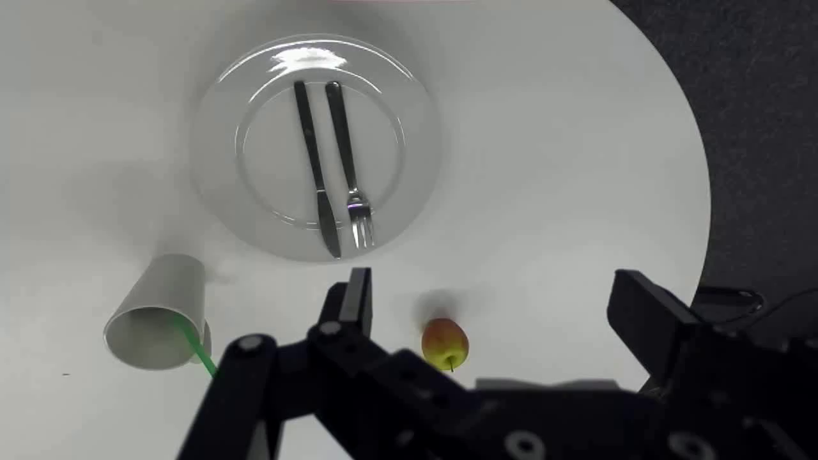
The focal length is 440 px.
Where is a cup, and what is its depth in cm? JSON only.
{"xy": [143, 334], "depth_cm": 46.8}
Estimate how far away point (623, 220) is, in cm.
62.5
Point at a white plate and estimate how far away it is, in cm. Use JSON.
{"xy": [251, 161], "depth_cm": 45.7}
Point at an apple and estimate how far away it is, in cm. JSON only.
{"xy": [444, 342], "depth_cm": 60.0}
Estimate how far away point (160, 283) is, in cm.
44.8
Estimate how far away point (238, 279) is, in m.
0.542
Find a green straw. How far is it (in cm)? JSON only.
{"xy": [180, 320], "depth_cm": 46.8}
